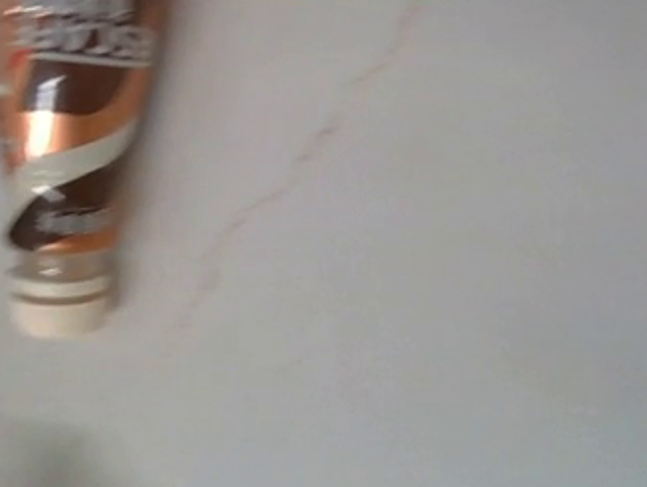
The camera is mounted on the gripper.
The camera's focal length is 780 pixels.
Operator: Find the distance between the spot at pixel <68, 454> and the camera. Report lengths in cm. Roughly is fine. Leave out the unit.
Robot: 29
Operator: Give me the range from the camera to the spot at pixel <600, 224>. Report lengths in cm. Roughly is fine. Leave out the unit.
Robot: 21
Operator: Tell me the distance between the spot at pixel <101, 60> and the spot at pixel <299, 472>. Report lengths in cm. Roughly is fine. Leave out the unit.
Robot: 14
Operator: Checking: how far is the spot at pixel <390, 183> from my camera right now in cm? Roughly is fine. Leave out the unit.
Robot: 23
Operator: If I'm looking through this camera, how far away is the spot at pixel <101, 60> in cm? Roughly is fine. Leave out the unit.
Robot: 23
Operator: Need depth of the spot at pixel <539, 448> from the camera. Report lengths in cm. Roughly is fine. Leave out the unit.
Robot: 21
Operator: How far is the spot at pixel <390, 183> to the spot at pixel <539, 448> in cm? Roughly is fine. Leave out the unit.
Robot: 8
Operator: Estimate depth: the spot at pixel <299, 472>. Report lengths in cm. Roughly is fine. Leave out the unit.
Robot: 25
